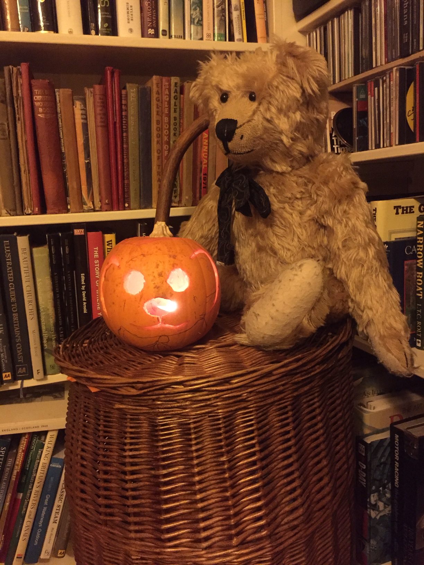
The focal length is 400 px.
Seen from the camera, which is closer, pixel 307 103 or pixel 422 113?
pixel 307 103

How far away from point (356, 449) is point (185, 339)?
520mm

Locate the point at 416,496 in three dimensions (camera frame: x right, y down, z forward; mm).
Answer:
(400, 419, 788)

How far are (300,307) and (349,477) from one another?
351 millimetres

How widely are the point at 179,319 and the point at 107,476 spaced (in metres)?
0.24

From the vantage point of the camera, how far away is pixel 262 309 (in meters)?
0.55

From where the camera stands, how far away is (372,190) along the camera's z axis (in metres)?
1.08

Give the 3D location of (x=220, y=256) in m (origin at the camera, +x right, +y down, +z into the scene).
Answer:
(0.01, -0.05, 0.70)

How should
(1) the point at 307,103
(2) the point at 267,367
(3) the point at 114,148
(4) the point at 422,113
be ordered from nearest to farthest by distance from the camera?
(2) the point at 267,367
(1) the point at 307,103
(4) the point at 422,113
(3) the point at 114,148

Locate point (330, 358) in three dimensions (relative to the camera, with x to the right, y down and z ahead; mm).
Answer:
(179, 114, 608)

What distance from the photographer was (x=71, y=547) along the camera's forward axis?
1.01 m

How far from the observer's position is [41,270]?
890 millimetres

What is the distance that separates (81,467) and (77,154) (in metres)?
0.64

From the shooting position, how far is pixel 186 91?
36.4 inches

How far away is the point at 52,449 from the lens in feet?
3.10

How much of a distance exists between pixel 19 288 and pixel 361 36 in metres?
0.94

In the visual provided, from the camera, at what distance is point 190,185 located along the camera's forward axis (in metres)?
0.97

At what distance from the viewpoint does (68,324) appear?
927 millimetres

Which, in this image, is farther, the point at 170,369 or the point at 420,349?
the point at 420,349

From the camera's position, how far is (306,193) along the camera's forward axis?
65 cm

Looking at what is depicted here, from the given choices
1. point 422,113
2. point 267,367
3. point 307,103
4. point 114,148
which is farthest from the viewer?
point 114,148

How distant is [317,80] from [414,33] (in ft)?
1.05
